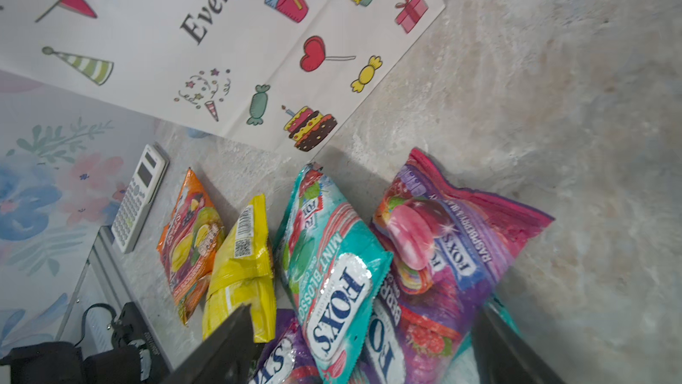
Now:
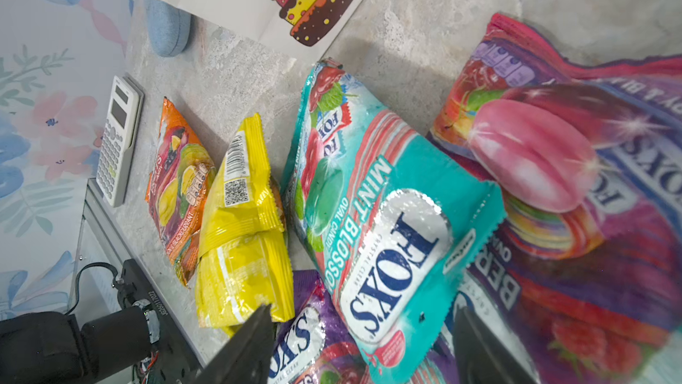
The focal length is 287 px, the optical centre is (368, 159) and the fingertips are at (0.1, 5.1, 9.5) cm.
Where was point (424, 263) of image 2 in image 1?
[357, 299]
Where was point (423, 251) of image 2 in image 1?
[357, 291]
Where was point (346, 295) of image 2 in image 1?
[311, 324]
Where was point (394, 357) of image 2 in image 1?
[339, 369]
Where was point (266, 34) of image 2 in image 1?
[279, 147]
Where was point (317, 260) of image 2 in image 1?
[294, 300]
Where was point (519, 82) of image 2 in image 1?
[418, 193]
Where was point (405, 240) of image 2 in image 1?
[347, 284]
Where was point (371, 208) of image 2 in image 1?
[329, 264]
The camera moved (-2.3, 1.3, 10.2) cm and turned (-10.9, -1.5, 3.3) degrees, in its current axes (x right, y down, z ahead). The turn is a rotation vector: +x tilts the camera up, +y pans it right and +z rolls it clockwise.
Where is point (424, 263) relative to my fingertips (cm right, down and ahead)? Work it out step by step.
In image 1: (357, 299)
Lens distortion: small
With the camera's turn undone = (357, 299) rotated by (10.9, 1.5, -3.3) degrees = (371, 237)
Parallax in x = 371 - 424 = -53 px
Pixels from centre = 371 - 368 = 3 px
Depth = (focal length * move right - pixels from centre * move ahead) / parallax = (287 * (-2.3) - 3 * 10.2) / (-53) = (-660.1 - 30.6) / (-53) = -690.7 / (-53) = 13.0 cm
Right of the camera: about 2.6 cm
Down from the camera: about 4.4 cm
From the fingertips = (right, down, depth) - fingertips = (2.6, 4.4, 13.0) - (0.1, 5.1, 9.5) = (2.5, -0.7, 3.5) cm
Between the fingers? no
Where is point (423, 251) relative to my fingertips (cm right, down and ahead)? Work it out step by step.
In image 1: (357, 291)
Lens distortion: small
With the camera's turn undone = (357, 291) rotated by (10.9, 1.5, -3.3) degrees = (371, 230)
Parallax in x = 371 - 423 = -52 px
Pixels from centre = 371 - 368 = 3 px
Depth = (focal length * move right - pixels from centre * move ahead) / parallax = (287 * (-2.3) - 3 * 10.2) / (-52) = (-660.1 - 30.6) / (-52) = -690.7 / (-52) = 13.3 cm
Right of the camera: about 2.6 cm
Down from the camera: about 4.0 cm
From the fingertips = (right, down, depth) - fingertips = (2.6, 4.0, 13.3) - (0.1, 5.1, 9.5) = (2.5, -1.1, 3.8) cm
Between the fingers? no
